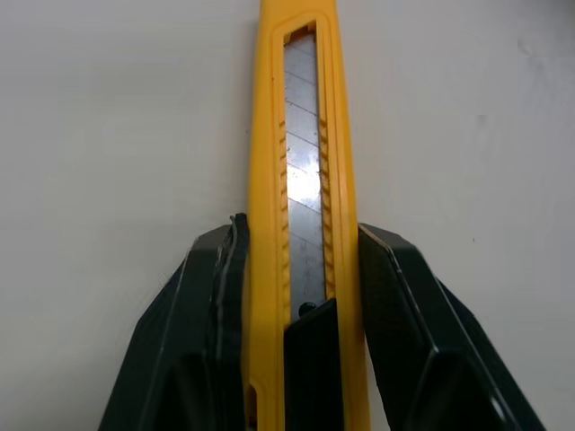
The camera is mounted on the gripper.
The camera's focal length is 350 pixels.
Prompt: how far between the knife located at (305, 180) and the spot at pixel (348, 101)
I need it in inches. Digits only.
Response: 1.1

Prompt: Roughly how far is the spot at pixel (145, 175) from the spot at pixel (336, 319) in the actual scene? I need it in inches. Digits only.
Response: 2.7

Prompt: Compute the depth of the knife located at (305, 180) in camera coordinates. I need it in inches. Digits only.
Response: 3.8

